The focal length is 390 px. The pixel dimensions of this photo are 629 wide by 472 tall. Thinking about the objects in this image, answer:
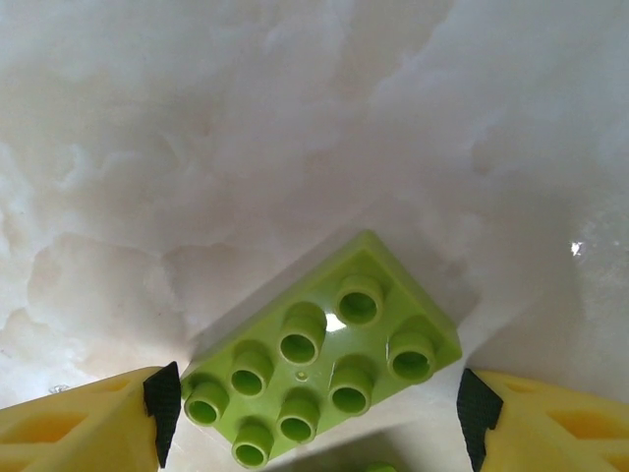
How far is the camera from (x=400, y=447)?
102mm

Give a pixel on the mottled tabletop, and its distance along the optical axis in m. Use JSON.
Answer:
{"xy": [198, 129], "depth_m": 0.081}

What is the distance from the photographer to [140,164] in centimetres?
8.6

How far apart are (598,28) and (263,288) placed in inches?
3.14

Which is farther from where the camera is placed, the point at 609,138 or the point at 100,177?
the point at 100,177

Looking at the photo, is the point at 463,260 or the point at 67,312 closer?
the point at 463,260

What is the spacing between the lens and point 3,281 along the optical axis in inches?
4.23

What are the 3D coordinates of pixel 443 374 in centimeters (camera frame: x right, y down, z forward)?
(3.1, 3.2, 9.1)

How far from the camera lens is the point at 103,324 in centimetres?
10.6

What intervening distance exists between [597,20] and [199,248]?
0.286 ft

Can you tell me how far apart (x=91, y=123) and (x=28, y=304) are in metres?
0.06

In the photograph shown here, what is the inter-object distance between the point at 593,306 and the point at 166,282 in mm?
96

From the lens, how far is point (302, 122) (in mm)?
76

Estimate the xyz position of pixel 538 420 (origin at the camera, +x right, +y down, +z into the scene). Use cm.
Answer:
(3.8, 3.0, 6.4)

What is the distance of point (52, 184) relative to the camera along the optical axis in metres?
0.09

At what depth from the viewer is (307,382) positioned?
88mm

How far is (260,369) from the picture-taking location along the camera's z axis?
8.4 centimetres
